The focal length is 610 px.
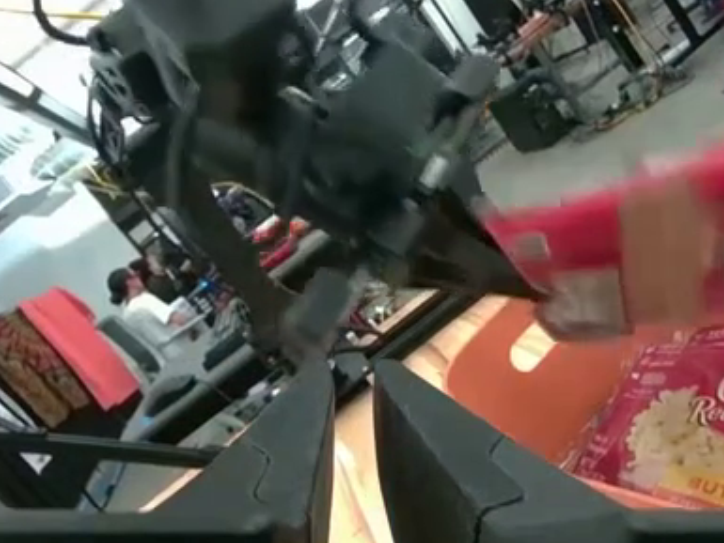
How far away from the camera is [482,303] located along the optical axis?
762 mm

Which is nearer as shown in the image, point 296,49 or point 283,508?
point 283,508

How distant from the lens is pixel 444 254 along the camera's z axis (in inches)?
11.62

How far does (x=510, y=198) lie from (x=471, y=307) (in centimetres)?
340.0

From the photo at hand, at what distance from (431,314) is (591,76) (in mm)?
4175

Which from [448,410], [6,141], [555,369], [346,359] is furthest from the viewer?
[6,141]

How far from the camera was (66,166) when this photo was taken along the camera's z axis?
13.764 feet

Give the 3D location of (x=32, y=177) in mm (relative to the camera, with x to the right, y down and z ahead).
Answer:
(-2334, -669, 4101)

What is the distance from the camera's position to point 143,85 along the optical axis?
320 millimetres

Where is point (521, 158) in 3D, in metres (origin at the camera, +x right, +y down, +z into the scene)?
(1.164, -0.834, 4.643)

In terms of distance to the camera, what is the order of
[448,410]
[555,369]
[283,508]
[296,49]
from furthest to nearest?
[555,369] > [296,49] > [448,410] > [283,508]

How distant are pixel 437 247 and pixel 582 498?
234 mm

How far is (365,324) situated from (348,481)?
0.28m

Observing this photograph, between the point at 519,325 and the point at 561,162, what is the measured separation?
3.91 meters

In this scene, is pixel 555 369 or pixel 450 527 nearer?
pixel 450 527

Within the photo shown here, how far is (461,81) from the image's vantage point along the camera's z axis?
0.27m

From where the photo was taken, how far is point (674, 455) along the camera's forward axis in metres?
0.33

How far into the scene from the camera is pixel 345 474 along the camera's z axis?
0.61 metres

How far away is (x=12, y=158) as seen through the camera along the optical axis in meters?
4.05

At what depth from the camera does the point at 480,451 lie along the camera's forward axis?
2.81 inches

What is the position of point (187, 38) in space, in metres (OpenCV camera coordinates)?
(-0.071, -0.094, 0.239)

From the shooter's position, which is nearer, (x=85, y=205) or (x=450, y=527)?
(x=450, y=527)

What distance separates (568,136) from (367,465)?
14.053 feet
